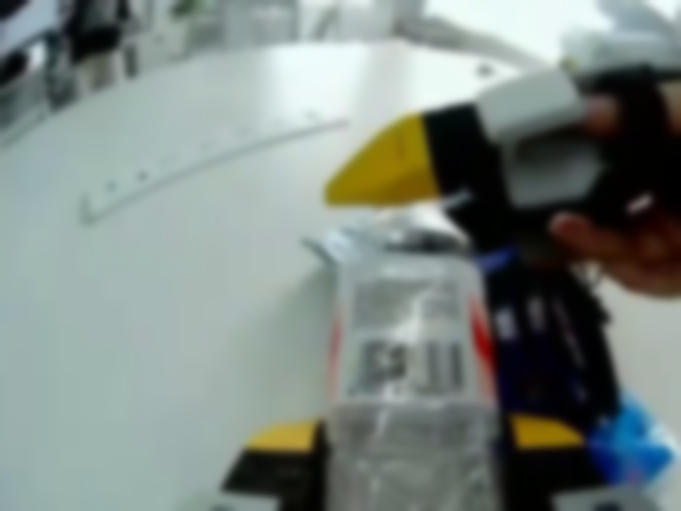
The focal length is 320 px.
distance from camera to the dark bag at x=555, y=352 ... 114 millimeters.
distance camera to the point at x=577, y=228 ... 100 millimeters.
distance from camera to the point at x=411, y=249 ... 103 millimeters.
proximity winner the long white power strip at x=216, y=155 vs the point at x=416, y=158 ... The point at x=416, y=158.
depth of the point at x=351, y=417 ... 78 millimeters.
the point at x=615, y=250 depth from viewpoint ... 95 millimeters.
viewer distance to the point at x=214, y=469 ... 104 millimeters.
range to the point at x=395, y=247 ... 105 millimeters.
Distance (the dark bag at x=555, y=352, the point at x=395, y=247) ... 89 millimeters.
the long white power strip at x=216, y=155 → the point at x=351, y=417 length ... 264 millimeters.
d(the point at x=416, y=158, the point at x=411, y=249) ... 34 millimeters.
